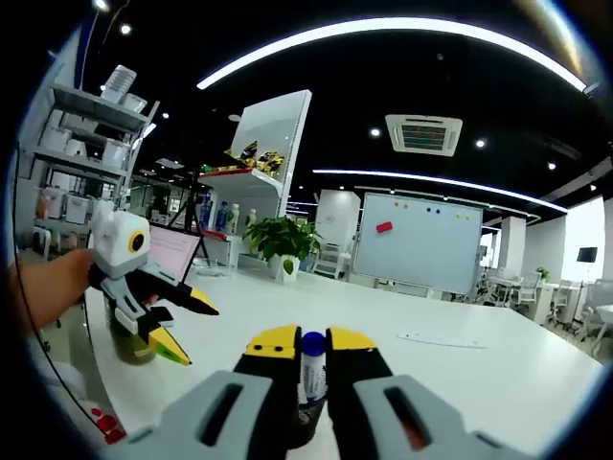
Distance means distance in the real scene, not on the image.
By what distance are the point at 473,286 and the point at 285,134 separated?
167.5cm

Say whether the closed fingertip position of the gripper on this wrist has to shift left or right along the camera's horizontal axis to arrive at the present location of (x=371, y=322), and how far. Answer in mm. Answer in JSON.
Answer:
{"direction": "right", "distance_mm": 160}

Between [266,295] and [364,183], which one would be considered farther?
[364,183]

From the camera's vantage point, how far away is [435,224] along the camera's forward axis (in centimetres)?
118.6

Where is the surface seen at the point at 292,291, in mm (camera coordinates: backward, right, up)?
(-795, -96, -252)

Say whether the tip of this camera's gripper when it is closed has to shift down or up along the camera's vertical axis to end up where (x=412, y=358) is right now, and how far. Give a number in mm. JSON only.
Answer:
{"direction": "down", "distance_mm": 231}

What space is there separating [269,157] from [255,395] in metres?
1.23

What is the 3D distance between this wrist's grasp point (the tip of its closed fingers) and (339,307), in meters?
0.61

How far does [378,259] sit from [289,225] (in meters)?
0.73

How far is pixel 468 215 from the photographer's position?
1.08m

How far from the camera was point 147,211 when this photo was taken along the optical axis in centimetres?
468.8

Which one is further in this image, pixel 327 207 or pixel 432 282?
pixel 327 207

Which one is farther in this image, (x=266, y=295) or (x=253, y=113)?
(x=253, y=113)

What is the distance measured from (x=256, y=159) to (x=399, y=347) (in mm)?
1103

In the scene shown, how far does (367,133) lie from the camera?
10.726 ft

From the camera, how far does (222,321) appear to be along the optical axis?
407 mm

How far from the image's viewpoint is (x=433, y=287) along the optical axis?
3.772ft

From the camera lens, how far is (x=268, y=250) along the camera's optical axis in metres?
0.90

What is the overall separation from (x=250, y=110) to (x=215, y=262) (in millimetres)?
1414

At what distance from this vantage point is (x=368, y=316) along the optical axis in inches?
24.30

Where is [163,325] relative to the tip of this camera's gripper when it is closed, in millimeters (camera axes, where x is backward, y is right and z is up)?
(-156, -318, -136)

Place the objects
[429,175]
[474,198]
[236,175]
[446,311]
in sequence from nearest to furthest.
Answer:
[446,311] < [236,175] < [429,175] < [474,198]

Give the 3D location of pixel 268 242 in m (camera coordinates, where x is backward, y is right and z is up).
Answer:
(-0.910, -0.218, -0.059)

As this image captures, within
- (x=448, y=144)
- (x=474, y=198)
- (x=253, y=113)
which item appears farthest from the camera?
(x=474, y=198)

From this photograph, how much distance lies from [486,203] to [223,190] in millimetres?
6265

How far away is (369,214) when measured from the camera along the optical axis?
4.574 feet

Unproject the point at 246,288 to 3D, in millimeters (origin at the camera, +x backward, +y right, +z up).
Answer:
(-709, -262, -222)
